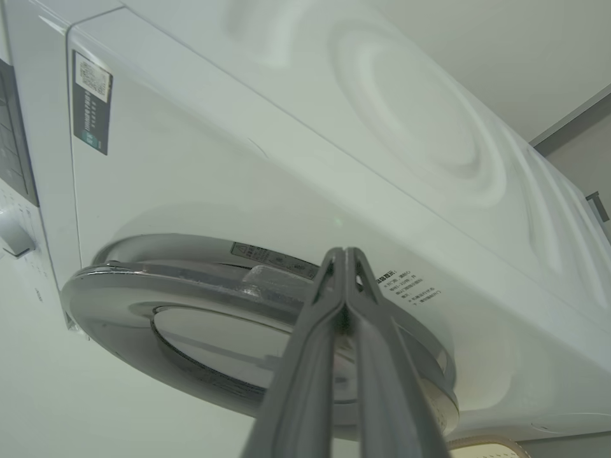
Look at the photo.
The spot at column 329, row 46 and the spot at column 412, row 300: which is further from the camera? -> The spot at column 329, row 46
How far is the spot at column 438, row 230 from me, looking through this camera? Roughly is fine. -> 0.21 metres
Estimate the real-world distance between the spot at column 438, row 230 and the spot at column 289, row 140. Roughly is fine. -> 0.12 metres
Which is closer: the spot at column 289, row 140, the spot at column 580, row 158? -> The spot at column 289, row 140
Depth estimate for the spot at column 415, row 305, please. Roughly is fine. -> 0.23 metres
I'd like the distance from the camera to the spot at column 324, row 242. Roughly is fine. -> 0.20 metres
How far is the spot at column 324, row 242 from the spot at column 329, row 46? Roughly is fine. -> 0.17 metres
